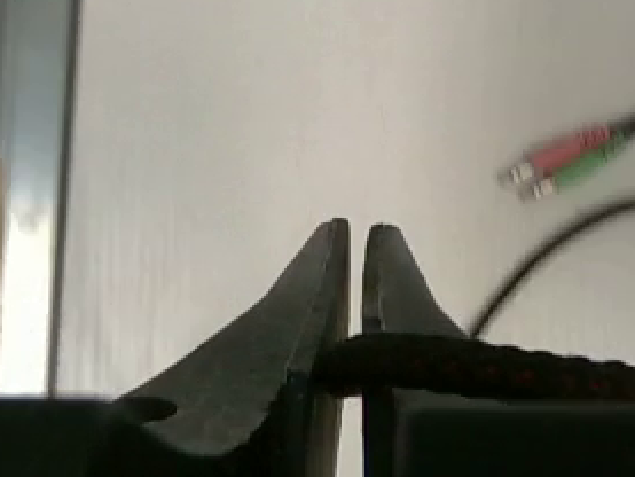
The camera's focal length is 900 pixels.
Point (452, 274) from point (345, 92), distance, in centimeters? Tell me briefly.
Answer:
The distance of point (452, 274) from point (345, 92) is about 8.4 centimeters.
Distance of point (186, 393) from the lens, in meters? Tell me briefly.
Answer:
In this image, the depth of point (186, 393) is roughly 0.082 meters.
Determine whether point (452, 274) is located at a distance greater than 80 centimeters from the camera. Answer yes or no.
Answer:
no
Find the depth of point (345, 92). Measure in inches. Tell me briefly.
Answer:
Point (345, 92) sits 14.0 inches from the camera.
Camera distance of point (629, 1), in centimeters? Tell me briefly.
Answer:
Point (629, 1) sits 35.2 centimeters from the camera.
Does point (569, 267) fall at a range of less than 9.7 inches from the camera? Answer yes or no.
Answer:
no
